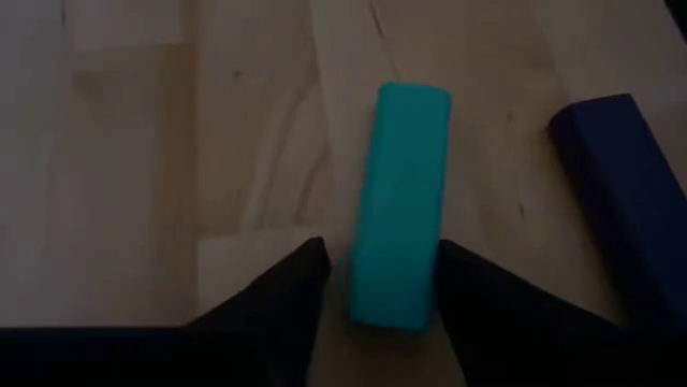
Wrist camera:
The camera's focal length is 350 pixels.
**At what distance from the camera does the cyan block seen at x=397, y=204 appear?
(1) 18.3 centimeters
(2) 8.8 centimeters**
(2)

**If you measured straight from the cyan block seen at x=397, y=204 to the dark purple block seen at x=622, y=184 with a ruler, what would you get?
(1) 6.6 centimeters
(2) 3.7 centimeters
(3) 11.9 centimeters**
(1)

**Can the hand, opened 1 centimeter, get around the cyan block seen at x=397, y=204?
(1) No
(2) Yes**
(1)

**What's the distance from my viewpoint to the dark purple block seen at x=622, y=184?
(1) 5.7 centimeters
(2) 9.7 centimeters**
(2)

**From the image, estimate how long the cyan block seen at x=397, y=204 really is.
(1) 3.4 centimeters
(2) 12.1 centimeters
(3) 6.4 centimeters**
(3)

